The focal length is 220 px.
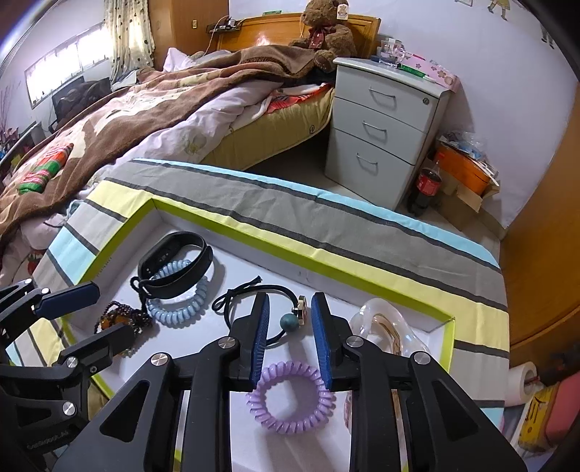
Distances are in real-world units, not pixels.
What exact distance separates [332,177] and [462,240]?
871mm

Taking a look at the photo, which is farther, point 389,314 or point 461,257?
point 461,257

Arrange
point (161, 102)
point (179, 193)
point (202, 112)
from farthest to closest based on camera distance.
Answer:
point (161, 102) → point (202, 112) → point (179, 193)

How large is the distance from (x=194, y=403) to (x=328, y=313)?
0.230 ft

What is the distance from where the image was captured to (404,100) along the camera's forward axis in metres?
0.551

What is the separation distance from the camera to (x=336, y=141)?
865 millimetres

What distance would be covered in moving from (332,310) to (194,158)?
51.2 cm

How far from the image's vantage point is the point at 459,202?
0.771m

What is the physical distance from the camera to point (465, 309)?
0.502 feet

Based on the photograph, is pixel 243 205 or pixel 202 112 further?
pixel 202 112

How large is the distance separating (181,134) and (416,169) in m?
0.827

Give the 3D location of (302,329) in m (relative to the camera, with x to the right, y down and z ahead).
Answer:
(0.010, 0.060, 0.149)

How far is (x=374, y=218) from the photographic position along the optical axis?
21.3 centimetres

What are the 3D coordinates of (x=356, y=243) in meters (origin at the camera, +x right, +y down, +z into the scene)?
(0.061, -0.001, 0.196)

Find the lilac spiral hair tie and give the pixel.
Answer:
[290,396]

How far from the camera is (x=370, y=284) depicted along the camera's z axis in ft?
0.453

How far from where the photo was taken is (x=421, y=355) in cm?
6.4

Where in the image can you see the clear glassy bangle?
(384,327)

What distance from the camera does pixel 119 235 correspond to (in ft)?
0.524

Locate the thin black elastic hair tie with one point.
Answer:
(253, 287)
